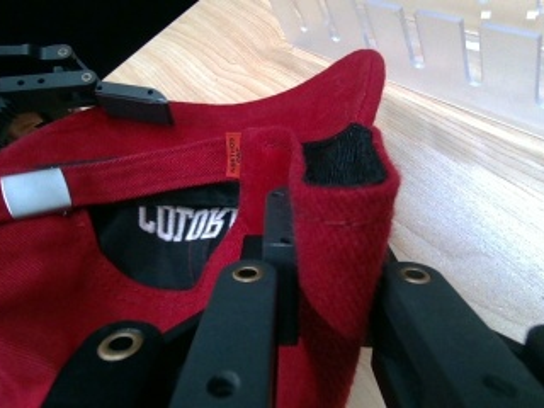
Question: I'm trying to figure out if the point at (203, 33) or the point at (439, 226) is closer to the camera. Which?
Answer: point at (439, 226)

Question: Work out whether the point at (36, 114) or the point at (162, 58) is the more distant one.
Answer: point at (162, 58)

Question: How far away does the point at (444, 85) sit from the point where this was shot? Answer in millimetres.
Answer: 230

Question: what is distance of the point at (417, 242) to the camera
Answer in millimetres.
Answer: 206

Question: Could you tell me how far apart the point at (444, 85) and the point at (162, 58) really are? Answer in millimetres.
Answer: 340

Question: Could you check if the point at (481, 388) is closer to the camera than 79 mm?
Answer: yep

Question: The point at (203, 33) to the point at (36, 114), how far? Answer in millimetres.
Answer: 302

